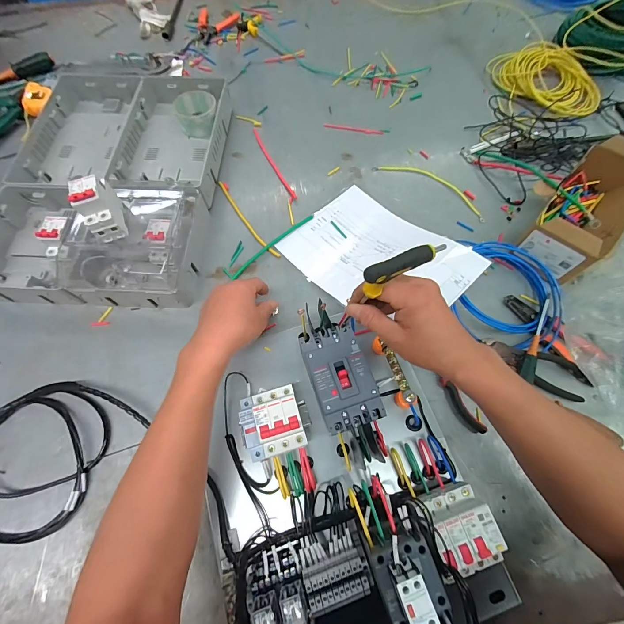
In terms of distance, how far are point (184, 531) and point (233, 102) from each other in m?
0.796

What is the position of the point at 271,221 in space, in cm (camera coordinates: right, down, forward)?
(-7.6, -16.9, 58.2)

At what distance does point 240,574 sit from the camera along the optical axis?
1.172 feet

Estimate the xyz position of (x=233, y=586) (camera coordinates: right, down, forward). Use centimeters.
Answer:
(-8.9, 31.3, 35.4)

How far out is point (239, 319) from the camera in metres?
0.367

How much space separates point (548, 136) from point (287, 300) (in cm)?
61.9

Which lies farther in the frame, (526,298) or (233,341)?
(526,298)

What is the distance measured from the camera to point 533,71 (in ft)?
2.217

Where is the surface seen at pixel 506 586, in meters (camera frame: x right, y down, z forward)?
(0.229, 0.324, 0.367)

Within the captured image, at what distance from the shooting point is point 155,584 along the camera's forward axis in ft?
0.857

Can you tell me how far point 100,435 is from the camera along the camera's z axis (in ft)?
1.455

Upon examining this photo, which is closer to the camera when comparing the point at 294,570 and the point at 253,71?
the point at 294,570

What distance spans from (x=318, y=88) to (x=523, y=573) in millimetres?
942

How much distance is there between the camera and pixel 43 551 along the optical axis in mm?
390

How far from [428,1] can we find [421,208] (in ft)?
2.414

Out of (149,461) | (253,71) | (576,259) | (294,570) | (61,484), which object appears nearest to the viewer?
(149,461)

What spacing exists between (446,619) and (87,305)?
0.628 metres

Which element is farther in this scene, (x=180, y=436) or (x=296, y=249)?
(x=296, y=249)

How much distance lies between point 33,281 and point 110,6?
892mm

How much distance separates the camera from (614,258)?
0.446 metres

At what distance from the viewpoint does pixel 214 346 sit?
13.52 inches

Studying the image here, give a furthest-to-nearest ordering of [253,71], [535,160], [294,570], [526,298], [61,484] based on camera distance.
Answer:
[253,71]
[535,160]
[526,298]
[61,484]
[294,570]

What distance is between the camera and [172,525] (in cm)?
28.3
